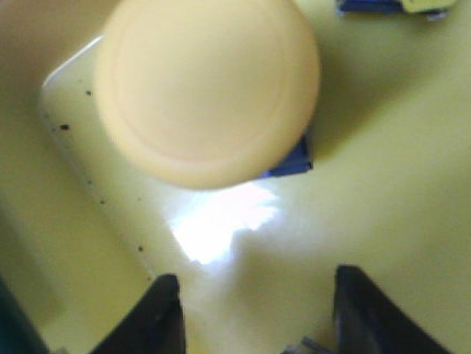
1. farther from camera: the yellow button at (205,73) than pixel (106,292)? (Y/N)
N
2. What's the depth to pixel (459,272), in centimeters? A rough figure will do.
15 centimeters
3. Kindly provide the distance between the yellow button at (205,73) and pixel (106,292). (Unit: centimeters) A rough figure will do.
9 centimeters
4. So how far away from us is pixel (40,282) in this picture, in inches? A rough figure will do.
5 inches
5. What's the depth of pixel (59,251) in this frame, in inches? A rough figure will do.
6 inches
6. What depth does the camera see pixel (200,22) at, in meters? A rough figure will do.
0.09 meters
